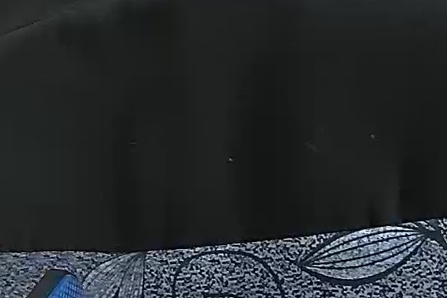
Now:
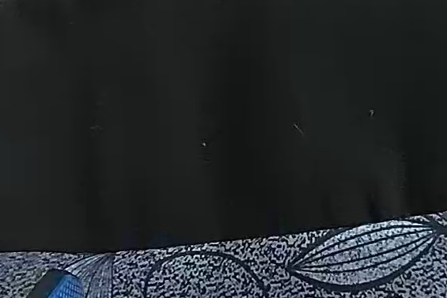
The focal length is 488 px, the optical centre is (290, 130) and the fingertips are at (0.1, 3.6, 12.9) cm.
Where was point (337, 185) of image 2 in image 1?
[344, 195]
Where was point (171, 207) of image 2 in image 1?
[198, 211]
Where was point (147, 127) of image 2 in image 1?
[183, 144]
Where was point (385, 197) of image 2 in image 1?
[383, 206]
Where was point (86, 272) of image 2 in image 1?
[119, 268]
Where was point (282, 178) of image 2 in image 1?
[297, 188]
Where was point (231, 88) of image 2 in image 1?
[260, 114]
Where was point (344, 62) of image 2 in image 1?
[356, 96]
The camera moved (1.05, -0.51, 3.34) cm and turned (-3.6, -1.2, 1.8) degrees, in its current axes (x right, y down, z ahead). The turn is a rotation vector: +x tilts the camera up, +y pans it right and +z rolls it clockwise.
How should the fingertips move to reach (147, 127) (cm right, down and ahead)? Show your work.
Same point in image 1: (183, 144)
Lens distortion: small
With the camera's turn undone = (183, 144) rotated by (3.6, 1.2, -1.8) degrees = (194, 117)
Parallax in x = 194 - 147 = 47 px
Pixels from centre = 194 - 290 = -96 px
Depth = (focal length * move right - pixels from centre * move ahead) / parallax = (488 * 1.05 - (-96) * 3.34) / 47 = (512.4 - (-320.64)) / 47 = 833.04 / 47 = 17.7 cm
Right of the camera = (x - centre x) * depth / focal length = (147 - 290) * 17.7 / 488 = -5.2 cm
Down from the camera = (y - centre y) * depth / focal length = (127 - 130) * 17.7 / 488 = -0.1 cm
From the fingertips = (right, down, depth) - fingertips = (-5.2, -0.1, 17.7) - (0.1, 3.6, 12.9) = (-5.3, -3.7, 4.8) cm
Between the fingers? no
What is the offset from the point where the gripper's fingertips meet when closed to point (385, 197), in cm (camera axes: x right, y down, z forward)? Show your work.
Same point in image 1: (383, 206)
Lens distortion: small
With the camera's turn undone = (383, 206) rotated by (3.6, 1.2, -1.8) degrees = (395, 172)
Parallax in y = 172 - 197 = -25 px
Pixels from centre = 172 - 130 = 42 px
Depth = (focal length * move down - pixels from centre * move ahead) / parallax = (488 * (-0.51) - 42 * 3.34) / (-25) = (-248.88 - 140.28) / (-25) = -389.16 / (-25) = 15.6 cm
Right of the camera = (x - centre x) * depth / focal length = (385 - 290) * 15.6 / 488 = 3.0 cm
Down from the camera = (y - centre y) * depth / focal length = (197 - 130) * 15.6 / 488 = 2.1 cm
From the fingertips = (right, down, depth) - fingertips = (3.0, 2.1, 15.6) - (0.1, 3.6, 12.9) = (2.9, -1.5, 2.7) cm
Between the fingers? no
